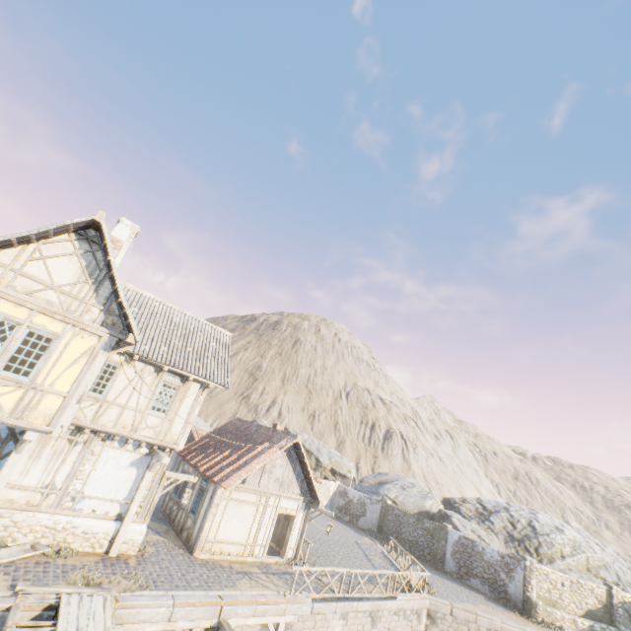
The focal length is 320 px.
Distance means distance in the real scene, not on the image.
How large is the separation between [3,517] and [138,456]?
4046mm

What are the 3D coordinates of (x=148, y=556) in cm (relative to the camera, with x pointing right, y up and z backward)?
(-666, -961, -1258)

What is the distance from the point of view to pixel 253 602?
38.2 feet

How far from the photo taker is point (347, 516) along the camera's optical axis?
3275 centimetres

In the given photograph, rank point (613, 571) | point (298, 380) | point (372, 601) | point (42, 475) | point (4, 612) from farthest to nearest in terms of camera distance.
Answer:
point (298, 380)
point (613, 571)
point (372, 601)
point (42, 475)
point (4, 612)

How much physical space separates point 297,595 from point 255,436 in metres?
7.63

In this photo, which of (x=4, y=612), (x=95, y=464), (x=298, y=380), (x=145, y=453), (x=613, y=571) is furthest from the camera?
(x=298, y=380)

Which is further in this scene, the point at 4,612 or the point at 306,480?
the point at 306,480

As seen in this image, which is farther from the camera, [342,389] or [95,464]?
[342,389]

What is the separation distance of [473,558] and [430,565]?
3.48 meters

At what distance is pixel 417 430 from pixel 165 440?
71.9m

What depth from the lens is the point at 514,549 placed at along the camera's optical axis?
27516 millimetres

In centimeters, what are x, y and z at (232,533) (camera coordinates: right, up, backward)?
(-395, -1036, -1496)

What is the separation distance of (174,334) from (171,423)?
3.94 meters

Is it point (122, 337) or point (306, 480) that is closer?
point (122, 337)

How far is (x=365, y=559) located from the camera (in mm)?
21500

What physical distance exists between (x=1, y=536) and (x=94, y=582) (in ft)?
11.8

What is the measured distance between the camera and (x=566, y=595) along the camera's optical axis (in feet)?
70.4

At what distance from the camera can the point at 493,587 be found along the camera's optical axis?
73.9 feet

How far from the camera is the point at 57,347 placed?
29.6ft

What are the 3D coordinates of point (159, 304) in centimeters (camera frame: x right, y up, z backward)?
(-766, 56, -1546)

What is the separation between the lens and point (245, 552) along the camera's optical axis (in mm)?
15266

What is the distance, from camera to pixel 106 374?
12.2 m
